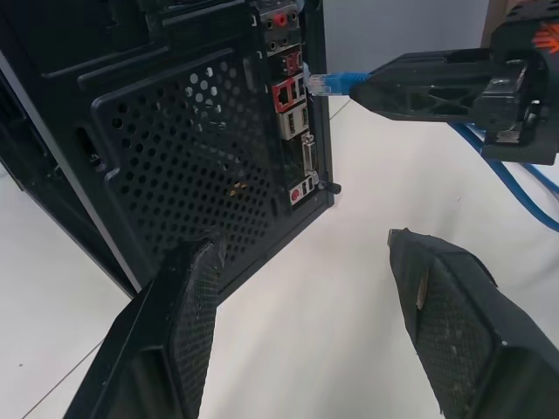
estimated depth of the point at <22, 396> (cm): 23.2
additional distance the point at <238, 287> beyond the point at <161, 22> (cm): 12.0
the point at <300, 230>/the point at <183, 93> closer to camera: point at <183, 93>
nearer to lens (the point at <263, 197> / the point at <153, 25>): point at <153, 25>
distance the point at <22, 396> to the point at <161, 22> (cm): 25.6
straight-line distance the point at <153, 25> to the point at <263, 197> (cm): 13.5
